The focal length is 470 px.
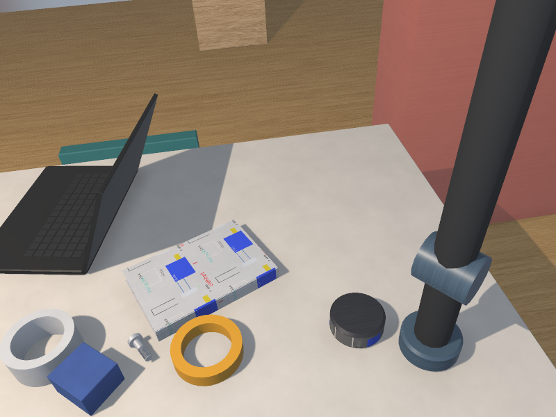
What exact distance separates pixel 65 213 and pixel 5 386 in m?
0.380

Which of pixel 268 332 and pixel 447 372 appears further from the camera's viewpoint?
pixel 268 332

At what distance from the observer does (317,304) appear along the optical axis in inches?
30.42

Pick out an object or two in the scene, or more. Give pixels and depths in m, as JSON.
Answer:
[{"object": "bolt", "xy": [139, 345], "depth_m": 0.708}, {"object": "book", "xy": [199, 277], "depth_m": 0.796}]

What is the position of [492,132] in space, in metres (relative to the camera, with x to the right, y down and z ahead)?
(0.202, -0.072, 0.439)

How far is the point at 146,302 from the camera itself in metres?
0.760

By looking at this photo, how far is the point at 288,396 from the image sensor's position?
0.654 meters

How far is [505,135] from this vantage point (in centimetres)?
43.8

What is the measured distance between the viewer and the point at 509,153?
0.456 metres

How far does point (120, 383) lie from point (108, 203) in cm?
30.5

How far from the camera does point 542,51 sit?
1.280ft

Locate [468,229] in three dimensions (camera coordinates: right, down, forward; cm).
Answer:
(21.1, 2.3, 51.5)

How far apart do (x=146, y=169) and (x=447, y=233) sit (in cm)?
76.2

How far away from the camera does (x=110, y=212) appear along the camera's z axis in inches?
34.42

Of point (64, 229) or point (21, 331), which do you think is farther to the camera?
point (64, 229)

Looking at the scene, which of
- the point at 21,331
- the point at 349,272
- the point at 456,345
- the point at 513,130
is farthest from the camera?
the point at 349,272

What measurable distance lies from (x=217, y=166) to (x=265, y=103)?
1.696m

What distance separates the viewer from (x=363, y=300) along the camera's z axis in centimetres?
73.1
